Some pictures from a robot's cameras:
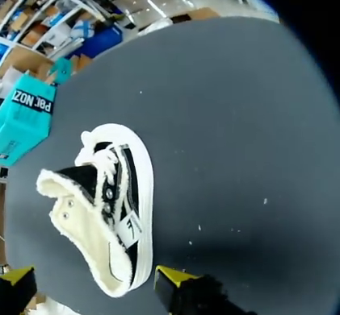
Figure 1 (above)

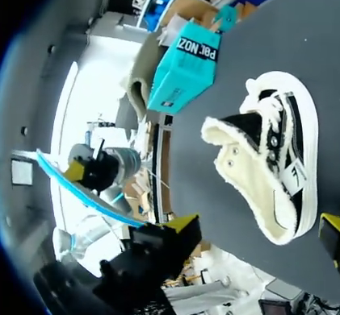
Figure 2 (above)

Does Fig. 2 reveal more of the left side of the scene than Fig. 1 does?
yes
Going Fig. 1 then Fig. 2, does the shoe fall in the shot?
no
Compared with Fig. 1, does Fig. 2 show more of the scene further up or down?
down
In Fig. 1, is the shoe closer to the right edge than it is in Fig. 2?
no
